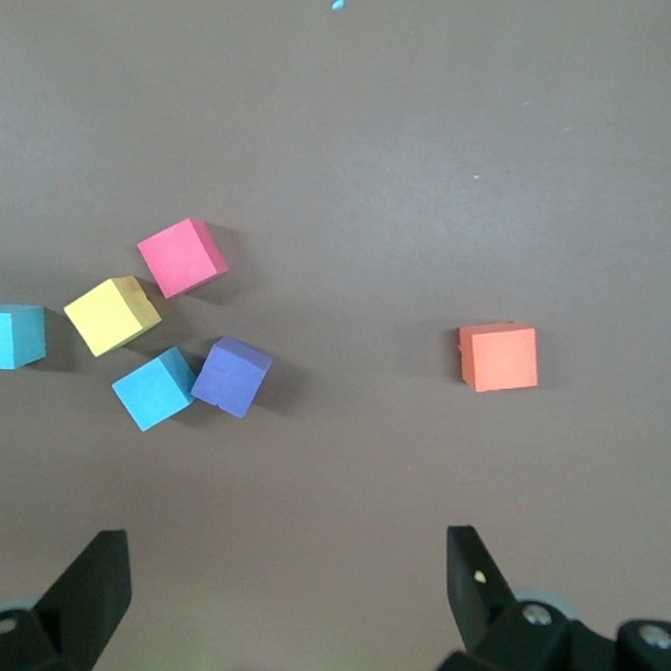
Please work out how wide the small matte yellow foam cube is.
7.7 centimetres
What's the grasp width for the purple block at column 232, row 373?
6.0 centimetres
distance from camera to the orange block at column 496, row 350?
53.1 centimetres
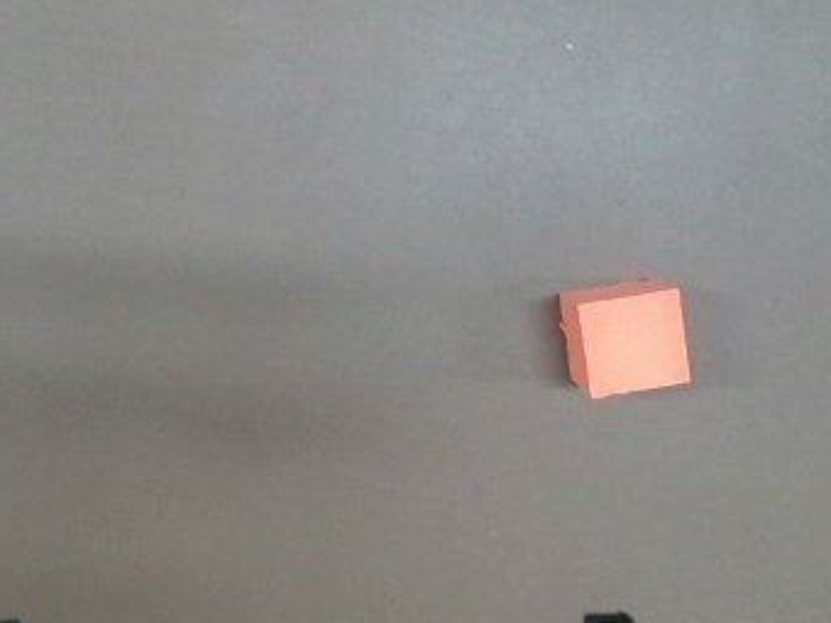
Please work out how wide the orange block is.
6.9 centimetres
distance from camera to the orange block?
56.4 centimetres
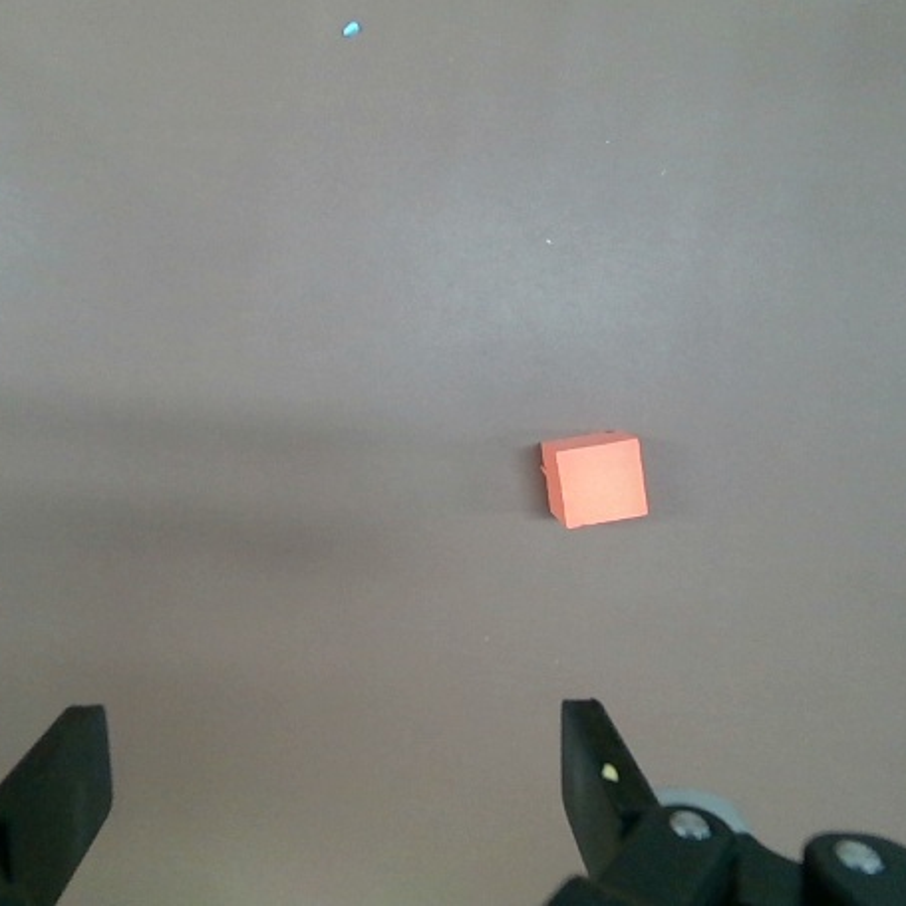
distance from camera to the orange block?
56.3 centimetres
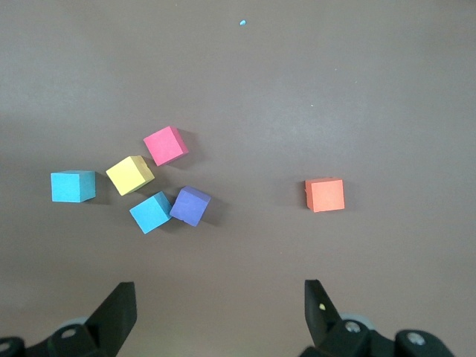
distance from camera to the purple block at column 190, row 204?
57.9 centimetres
